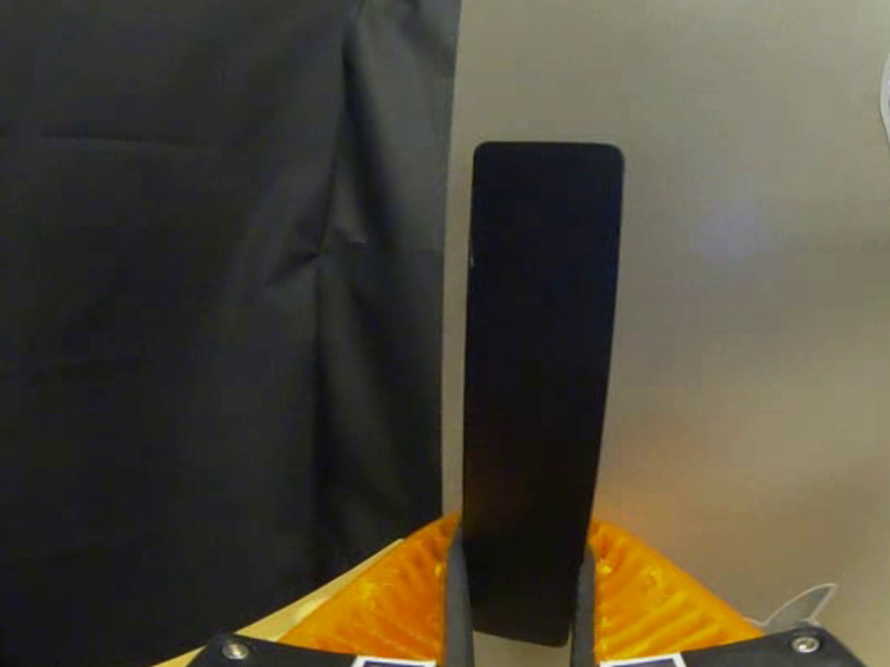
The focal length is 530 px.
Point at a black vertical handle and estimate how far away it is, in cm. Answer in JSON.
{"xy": [549, 185], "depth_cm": 11.6}
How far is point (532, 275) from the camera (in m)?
0.12
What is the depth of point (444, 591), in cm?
9.9
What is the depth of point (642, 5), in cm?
14.0
